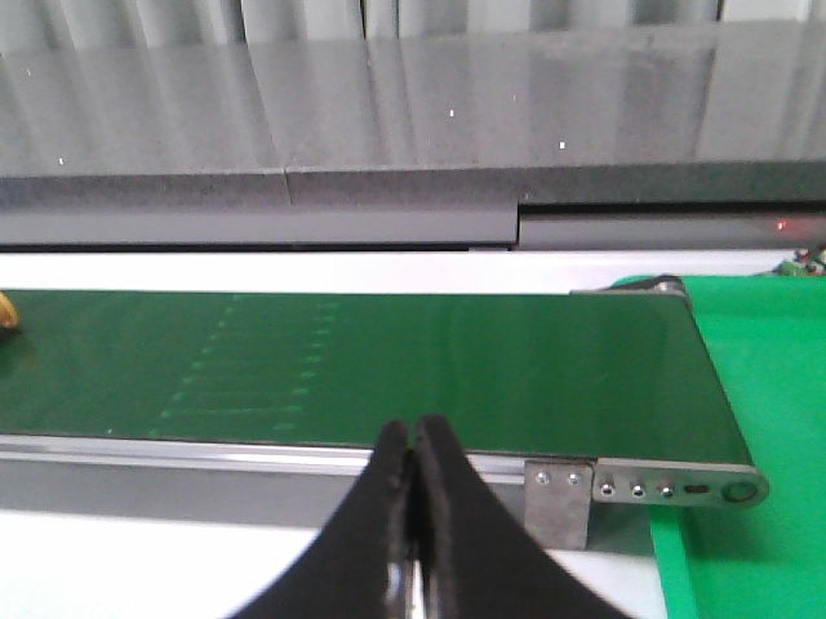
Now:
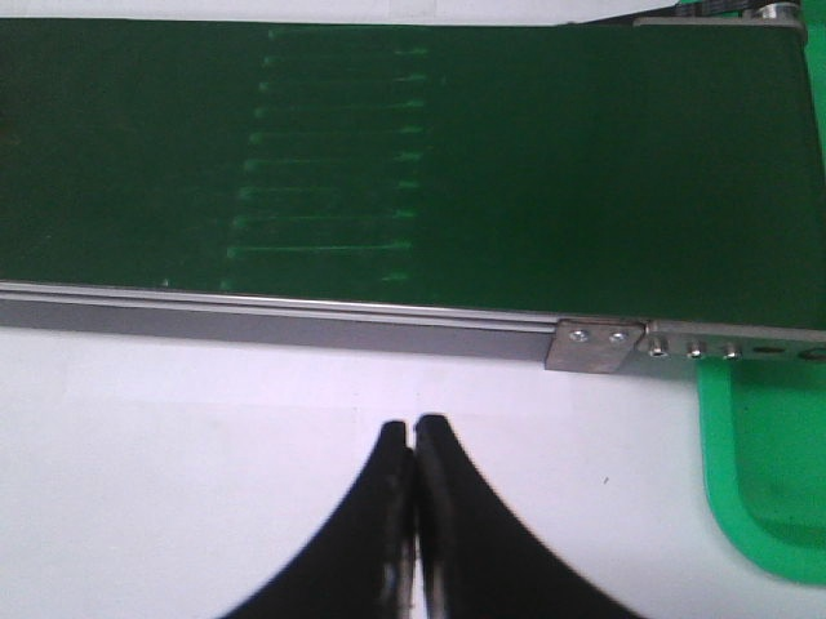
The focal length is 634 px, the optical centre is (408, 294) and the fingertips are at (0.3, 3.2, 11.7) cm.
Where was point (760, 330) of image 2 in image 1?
[682, 464]
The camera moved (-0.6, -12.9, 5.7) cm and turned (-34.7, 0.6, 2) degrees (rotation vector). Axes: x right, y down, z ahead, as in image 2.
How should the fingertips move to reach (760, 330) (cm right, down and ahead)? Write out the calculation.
Match in image 1: (682, 464)
Lens distortion: small
Without the rotation = (682, 464) rotated by (34.7, -0.6, -2) degrees = (681, 57)
Shift in y = 57 − 330 = -273 px
Pixels from centre = 57 − 294 = -237 px
Depth = (focal length × move down − pixels from centre × move ahead) / shift = (634 × (-12.9) − (-237) × 5.7) / (-273) = (-8178.6 − (-1350.9)) / (-273) = -6827.7 / (-273) = 25.0 cm
Right of the camera ≈ 13.7 cm
Down from the camera ≈ 1.4 cm
From the fingertips = (right, down, depth) − fingertips = (13.7, 1.4, 25.0) − (0.3, 3.2, 11.7) = (13.4, -1.8, 13.3) cm
Between the fingers? no
